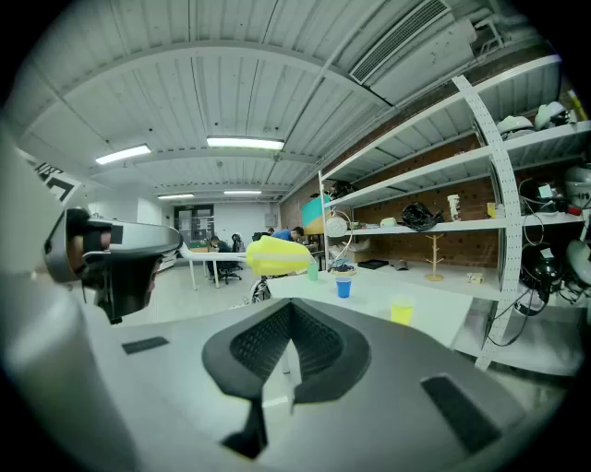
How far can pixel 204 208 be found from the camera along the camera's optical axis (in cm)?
507.4

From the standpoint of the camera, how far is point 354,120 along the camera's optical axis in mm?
1943

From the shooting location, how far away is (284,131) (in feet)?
7.386

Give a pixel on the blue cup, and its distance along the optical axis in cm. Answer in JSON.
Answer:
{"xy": [343, 288], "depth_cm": 51.3}

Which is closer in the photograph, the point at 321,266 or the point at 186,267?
the point at 321,266

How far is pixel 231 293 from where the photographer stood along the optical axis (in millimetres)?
2460

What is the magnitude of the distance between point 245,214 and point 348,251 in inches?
189.59

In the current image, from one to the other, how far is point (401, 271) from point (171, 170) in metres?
5.039

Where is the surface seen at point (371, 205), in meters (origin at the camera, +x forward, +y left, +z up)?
(1.977, -1.201, 0.419)

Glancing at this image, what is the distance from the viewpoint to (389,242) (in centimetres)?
174.0

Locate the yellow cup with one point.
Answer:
[403,313]

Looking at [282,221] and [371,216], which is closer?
[371,216]

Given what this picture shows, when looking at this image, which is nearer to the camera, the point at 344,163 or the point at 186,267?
the point at 344,163

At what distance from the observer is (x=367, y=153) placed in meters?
1.329

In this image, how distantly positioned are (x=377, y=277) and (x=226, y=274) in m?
3.449

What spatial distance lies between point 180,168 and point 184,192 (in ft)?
4.451

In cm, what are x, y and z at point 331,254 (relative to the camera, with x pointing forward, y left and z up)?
(211.4, -57.6, -35.6)

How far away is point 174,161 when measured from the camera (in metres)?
2.528

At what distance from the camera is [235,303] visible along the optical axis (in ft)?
6.699
